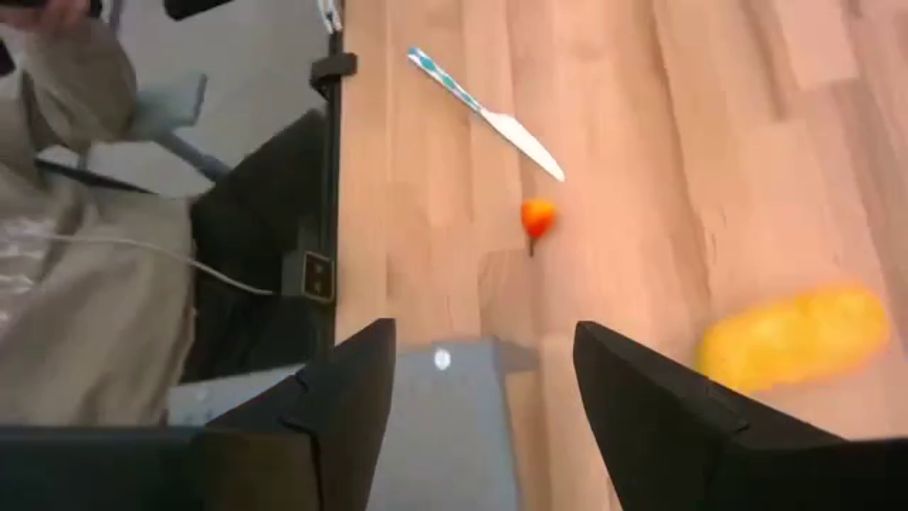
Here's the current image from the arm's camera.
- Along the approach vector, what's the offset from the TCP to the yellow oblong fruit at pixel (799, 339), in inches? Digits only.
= 6.3
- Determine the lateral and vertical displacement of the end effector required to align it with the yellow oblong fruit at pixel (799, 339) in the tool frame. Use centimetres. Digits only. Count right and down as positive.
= (+21.2, +9.5)
